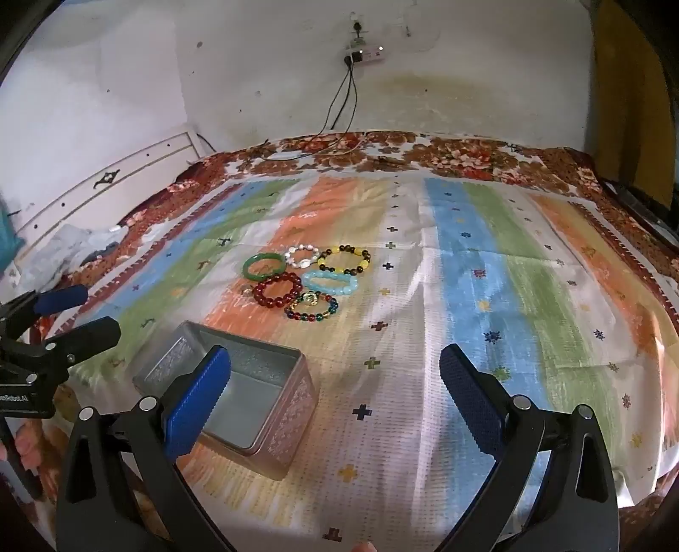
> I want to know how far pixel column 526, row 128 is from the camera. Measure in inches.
about 31.0 inches
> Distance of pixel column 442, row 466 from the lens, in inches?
about 6.1 inches
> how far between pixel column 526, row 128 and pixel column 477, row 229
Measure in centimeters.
about 86.5 centimeters
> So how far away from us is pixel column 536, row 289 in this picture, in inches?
about 12.3 inches
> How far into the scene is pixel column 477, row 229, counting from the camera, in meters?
about 0.452 meters
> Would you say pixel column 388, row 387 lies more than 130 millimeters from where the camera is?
yes
